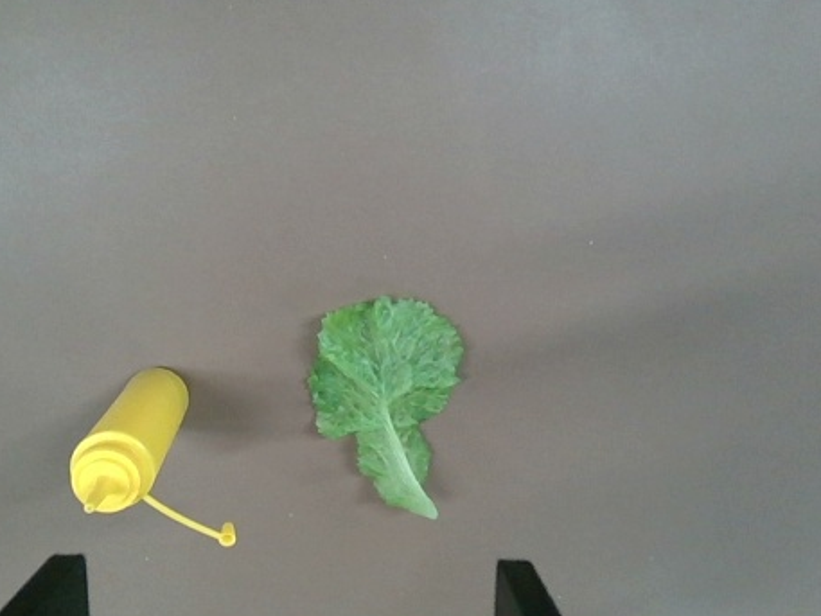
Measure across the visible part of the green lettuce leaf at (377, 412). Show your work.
Actual span ≈ 13.6 cm
Edges: (368, 475), (396, 301)
Apparent span = √((396 − 368)² + (475 − 301)²) = 176 px
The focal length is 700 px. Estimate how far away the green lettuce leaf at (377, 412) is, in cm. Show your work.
Depth = focal length × actual span ÷ apparent span = 700 × 13.6 ÷ 176 = 54.1 cm
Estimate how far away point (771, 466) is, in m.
0.577
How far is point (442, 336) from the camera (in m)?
0.524
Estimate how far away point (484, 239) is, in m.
0.517
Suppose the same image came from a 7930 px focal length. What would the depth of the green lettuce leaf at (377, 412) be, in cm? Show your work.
Depth = focal length × actual span ÷ apparent span = 7930 × 13.6 ÷ 176 = 612.8 cm
